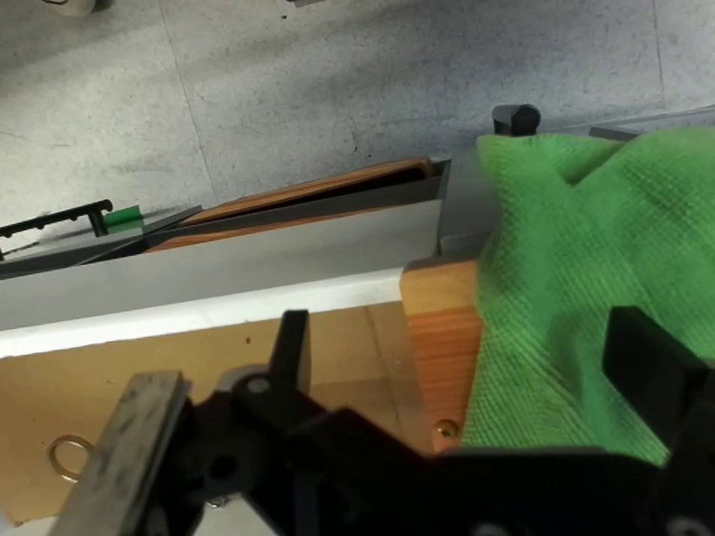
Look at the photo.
Input: Give me the depth of the surface at (273, 26). I need it in cm. Return JSON.
Output: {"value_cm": 74.4}
Input: How far apart, point to point, are the surface at (14, 378) and the green cloth at (639, 246) in cm? Return JSON.
Output: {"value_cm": 37.7}
Input: Range to the green cloth at (639, 246) in cm? Return JSON.
Output: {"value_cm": 15.7}
Input: In three-dimensional space, how far apart are the surface at (261, 479) and the surface at (139, 87) in cm? Return JSON.
Output: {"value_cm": 83.6}
Input: Please verify whether the lens is less than 5 cm from the surface at (261, 479). Return JSON.
Output: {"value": false}
Input: closest to cam between the surface at (91, 120) and the surface at (386, 329)? Return JSON.
Output: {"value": "surface at (386, 329)"}
